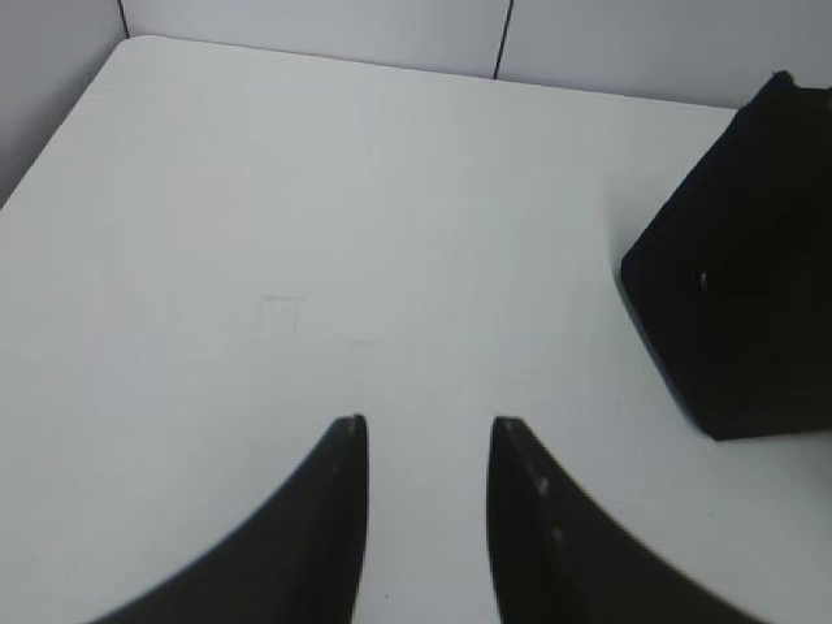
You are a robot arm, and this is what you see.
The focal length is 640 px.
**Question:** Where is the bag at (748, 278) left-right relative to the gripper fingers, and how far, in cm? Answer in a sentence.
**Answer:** To line the gripper up with the bag at (748, 278), it needs to move 17.6 centimeters right.

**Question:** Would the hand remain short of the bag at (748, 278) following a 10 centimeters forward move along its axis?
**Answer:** yes

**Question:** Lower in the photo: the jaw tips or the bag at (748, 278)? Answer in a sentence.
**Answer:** In the photo, the jaw tips appear lower than the bag at (748, 278).

